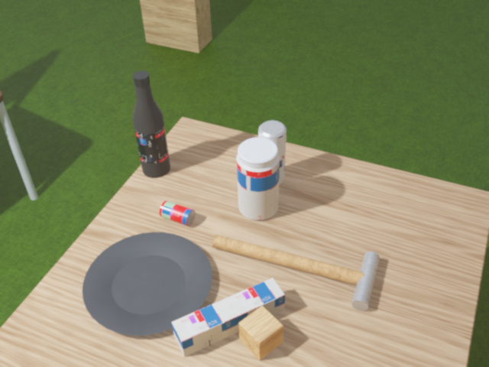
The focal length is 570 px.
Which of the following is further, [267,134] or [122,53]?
[122,53]

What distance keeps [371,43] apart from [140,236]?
2.231m

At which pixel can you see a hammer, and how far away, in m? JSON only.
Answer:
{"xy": [311, 266], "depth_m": 0.985}

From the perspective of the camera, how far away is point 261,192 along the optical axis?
41.13 inches

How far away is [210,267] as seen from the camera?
998mm

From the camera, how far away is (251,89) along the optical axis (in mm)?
2654

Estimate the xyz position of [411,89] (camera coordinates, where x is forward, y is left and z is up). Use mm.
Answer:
(2623, -766, 430)

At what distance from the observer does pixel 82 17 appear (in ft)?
10.631

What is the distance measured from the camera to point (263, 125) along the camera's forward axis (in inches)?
43.34

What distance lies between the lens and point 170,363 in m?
0.880

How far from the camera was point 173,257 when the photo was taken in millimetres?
1029

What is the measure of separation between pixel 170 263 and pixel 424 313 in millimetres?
442

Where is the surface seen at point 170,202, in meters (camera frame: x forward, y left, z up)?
(1.101, 0.142, -0.036)

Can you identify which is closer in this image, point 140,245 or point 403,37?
point 140,245

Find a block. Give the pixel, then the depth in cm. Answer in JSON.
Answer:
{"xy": [260, 332], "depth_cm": 86.0}

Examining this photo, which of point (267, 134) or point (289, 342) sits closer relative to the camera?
point (289, 342)

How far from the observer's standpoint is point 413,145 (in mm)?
2323

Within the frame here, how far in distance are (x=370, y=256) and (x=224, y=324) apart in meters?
0.289

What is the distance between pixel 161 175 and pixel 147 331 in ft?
1.265
